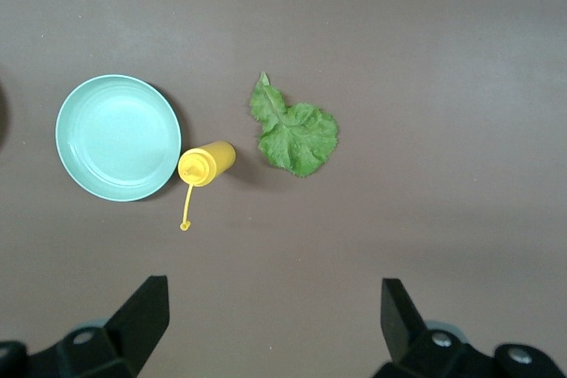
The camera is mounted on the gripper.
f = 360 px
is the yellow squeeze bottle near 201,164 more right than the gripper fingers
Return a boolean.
false
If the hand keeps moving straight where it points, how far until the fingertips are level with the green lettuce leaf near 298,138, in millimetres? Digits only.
410
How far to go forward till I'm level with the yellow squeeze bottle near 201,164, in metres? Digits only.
0.276
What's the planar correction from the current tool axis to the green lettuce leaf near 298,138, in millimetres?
right 9 and up 38
